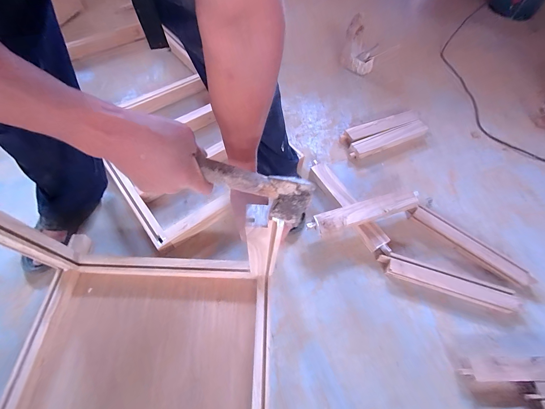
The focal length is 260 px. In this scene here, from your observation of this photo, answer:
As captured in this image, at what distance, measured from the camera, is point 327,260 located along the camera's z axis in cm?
77.3

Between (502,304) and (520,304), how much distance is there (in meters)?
0.059

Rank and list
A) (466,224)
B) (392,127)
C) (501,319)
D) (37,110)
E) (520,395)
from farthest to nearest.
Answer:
1. (392,127)
2. (466,224)
3. (501,319)
4. (520,395)
5. (37,110)

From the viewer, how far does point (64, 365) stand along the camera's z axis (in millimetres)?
590

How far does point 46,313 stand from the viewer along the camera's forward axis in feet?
2.062

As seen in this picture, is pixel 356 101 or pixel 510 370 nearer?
pixel 510 370

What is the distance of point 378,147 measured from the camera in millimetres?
1034

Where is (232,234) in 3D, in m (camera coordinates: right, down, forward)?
(-0.123, 0.092, 0.793)

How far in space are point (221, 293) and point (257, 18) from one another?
62.1 cm

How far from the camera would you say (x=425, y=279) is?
73.8 centimetres

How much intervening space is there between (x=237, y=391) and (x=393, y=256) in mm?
539

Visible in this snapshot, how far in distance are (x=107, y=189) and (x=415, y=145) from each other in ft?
3.776

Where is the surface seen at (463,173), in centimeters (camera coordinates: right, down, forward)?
(75.7, -12.4, 101.6)

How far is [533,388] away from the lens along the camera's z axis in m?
0.609

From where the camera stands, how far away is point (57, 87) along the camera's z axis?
24.0 cm

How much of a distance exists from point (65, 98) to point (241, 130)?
18.9cm

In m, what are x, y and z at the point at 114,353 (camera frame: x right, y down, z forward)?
(-0.376, 0.355, 0.610)

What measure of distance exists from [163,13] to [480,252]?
1.002 metres

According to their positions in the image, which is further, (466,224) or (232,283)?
(466,224)

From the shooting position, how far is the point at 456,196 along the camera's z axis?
0.940 metres

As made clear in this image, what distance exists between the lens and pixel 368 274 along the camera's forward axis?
2.475 ft

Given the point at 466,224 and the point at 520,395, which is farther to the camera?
the point at 466,224

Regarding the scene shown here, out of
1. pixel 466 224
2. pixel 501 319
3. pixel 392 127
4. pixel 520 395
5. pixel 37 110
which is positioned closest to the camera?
pixel 37 110
